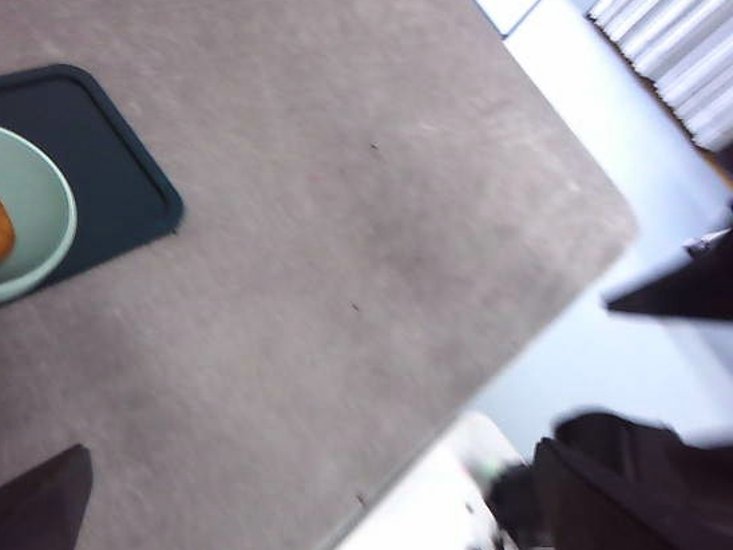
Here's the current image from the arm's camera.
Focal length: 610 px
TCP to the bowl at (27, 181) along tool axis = 301mm
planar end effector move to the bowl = left by 190mm / up by 12mm
